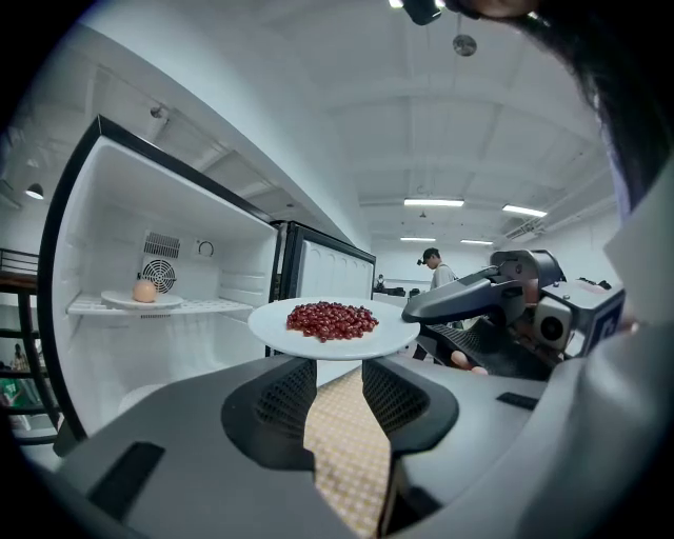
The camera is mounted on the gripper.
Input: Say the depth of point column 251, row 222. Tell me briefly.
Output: 0.31 meters or so.
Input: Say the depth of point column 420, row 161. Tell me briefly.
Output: 2.64 meters or so.
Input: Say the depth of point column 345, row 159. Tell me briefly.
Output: 2.91 meters or so.
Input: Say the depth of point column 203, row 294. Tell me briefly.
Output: 0.37 meters or so.
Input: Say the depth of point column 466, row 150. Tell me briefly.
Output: 2.05 meters or so.
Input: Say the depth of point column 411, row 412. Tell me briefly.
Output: 0.06 meters or so.
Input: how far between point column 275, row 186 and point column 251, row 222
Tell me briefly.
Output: Roughly 3.62 meters in a straight line.
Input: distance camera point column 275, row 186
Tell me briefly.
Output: Looks like 3.21 meters.
